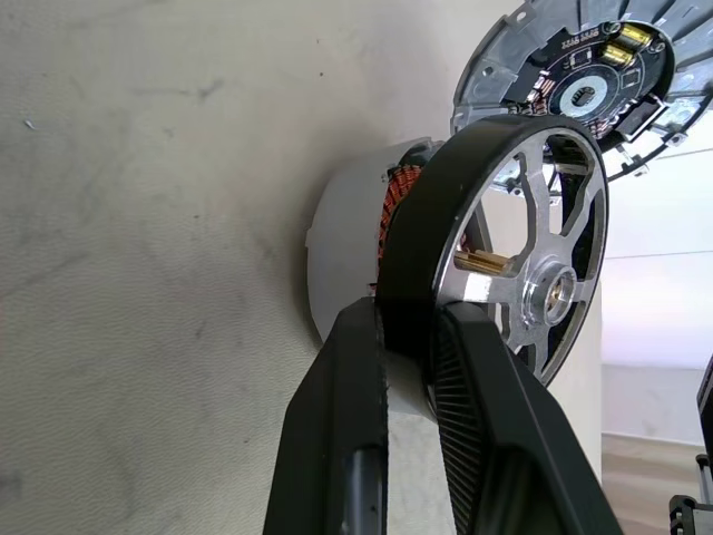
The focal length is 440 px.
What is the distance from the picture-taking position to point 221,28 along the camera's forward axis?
11.1 cm

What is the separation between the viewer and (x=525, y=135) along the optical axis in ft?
0.33

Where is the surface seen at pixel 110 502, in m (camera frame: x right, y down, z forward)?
(-0.047, 0.044, 0.084)

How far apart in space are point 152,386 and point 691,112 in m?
0.19

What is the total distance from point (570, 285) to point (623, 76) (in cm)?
7.8

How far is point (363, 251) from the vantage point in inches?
4.65

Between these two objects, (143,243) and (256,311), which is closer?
(143,243)

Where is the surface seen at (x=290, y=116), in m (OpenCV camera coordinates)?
(-0.020, -0.047, 0.132)

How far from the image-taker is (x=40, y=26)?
0.258 feet

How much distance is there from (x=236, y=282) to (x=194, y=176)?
0.092 ft

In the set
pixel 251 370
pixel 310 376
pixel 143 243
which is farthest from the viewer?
pixel 251 370

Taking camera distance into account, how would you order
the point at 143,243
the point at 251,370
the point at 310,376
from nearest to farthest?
the point at 310,376 → the point at 143,243 → the point at 251,370

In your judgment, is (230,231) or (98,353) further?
(230,231)

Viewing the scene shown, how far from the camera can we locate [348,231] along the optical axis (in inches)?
4.87

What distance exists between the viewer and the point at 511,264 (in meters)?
0.11

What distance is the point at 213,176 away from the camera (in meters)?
0.11

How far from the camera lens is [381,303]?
9.4cm

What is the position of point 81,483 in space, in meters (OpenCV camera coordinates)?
(-0.050, 0.039, 0.080)

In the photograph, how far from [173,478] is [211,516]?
15mm

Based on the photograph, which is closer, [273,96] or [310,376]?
[310,376]

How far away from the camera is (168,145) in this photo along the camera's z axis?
97 millimetres

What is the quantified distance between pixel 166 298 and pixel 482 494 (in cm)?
7.4

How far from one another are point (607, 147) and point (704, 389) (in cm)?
9.0
